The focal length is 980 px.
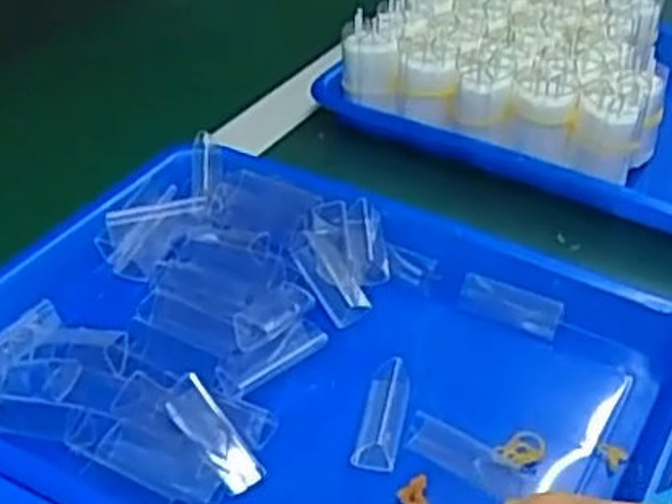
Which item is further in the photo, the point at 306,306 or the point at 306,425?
the point at 306,306

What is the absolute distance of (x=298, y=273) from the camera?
514 mm

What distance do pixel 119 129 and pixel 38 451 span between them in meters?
1.097

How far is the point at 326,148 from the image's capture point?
0.666m

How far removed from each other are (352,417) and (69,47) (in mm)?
983

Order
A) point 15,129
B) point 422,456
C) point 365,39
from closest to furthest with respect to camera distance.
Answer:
point 422,456 < point 365,39 < point 15,129

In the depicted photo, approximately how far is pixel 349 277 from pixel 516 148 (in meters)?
0.153

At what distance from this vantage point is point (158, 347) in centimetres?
47.2

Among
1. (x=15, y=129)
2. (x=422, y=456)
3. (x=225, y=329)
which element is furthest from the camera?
(x=15, y=129)

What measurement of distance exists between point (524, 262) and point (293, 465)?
0.169 metres

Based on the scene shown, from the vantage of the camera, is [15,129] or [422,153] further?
[15,129]

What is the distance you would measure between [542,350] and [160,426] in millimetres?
194

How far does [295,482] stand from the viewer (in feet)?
1.408

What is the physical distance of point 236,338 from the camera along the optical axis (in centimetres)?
47.8

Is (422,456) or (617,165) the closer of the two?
(422,456)

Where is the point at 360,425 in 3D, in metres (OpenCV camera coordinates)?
(0.011, 0.080, 0.455)

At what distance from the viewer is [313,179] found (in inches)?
21.98

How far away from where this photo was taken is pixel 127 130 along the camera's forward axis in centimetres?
148.6

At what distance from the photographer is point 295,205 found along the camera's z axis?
538 millimetres

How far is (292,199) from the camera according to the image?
0.543 metres

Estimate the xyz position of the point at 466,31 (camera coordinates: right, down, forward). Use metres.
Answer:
(0.085, -0.144, 0.638)

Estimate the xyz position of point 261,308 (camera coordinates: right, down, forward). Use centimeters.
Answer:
(-3.8, 2.8, 49.7)

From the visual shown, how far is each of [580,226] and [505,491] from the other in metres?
0.215
